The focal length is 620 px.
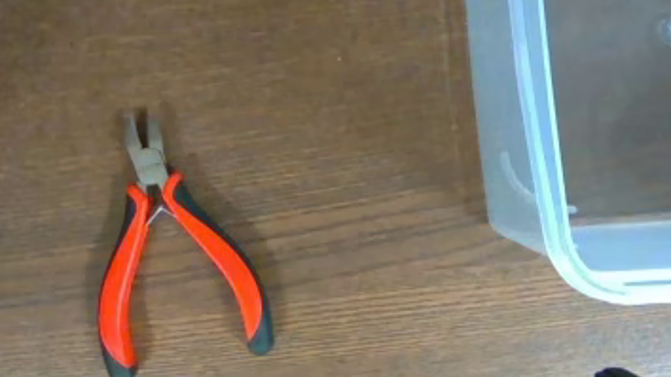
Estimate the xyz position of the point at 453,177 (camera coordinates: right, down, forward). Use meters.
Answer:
(0.050, -0.005, 0.265)

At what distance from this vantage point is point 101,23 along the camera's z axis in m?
0.260

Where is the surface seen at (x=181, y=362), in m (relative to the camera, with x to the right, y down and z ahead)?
(-0.066, 0.074, 0.259)

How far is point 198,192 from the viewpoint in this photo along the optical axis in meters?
0.261

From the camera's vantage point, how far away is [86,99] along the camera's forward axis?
0.259 metres

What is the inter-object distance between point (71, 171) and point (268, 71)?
95 millimetres

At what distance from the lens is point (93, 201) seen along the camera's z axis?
25.9cm

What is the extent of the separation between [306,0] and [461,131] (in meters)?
0.087

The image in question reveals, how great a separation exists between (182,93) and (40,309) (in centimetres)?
11.1

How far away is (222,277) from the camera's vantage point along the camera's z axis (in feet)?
0.854

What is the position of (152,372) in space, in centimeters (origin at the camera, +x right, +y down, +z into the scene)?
(-7.8, 7.8, 25.8)

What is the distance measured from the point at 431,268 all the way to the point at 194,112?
0.396 feet

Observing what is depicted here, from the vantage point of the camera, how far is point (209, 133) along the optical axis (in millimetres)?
261

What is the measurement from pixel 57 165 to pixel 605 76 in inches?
9.36

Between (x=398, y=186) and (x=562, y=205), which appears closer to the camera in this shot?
(x=562, y=205)

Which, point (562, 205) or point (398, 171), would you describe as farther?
point (398, 171)

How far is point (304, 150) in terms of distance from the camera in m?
0.263

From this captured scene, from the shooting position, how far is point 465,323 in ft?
0.866

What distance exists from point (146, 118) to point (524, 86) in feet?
0.531

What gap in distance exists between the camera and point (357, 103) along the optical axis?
0.264m
